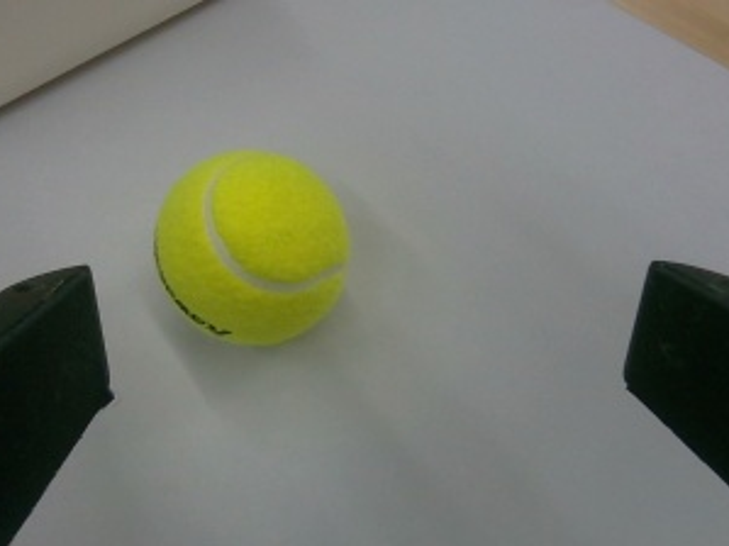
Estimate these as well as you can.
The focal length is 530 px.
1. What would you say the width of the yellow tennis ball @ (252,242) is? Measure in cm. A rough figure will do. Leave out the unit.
6
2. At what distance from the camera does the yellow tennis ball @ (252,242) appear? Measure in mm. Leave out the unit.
157
